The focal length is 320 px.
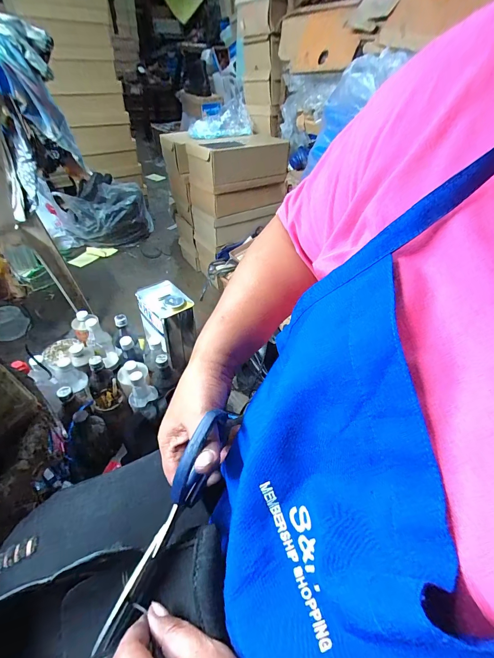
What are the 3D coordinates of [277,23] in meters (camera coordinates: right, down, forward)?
(0.098, -0.966, 1.016)

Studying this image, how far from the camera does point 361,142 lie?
0.709 feet

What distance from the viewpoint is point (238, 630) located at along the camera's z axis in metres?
0.175

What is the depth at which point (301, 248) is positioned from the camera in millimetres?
327

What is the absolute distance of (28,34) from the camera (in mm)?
662

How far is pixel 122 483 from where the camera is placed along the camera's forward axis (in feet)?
1.062

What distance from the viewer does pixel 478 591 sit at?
0.119 m

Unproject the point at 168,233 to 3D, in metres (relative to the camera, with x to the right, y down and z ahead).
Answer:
(-0.409, -0.498, 1.681)

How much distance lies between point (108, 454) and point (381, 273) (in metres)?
0.774

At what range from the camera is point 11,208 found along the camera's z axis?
80.0 cm

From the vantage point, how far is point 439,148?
0.167 m

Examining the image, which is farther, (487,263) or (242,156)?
(242,156)

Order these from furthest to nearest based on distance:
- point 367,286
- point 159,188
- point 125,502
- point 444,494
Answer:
point 159,188 → point 125,502 → point 367,286 → point 444,494

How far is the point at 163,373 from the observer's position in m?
0.778

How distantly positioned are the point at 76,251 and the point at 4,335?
580mm

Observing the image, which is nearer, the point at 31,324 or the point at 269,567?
the point at 269,567

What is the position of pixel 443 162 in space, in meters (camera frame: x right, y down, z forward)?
(0.102, -0.087, 0.166)

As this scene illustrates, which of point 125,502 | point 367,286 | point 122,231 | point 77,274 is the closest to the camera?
point 367,286

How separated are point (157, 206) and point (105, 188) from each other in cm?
59.6

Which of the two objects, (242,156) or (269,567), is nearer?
(269,567)

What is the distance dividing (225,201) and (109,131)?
92.5 cm

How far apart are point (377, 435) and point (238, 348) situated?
0.184 meters

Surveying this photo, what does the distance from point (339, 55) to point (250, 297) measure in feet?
2.976
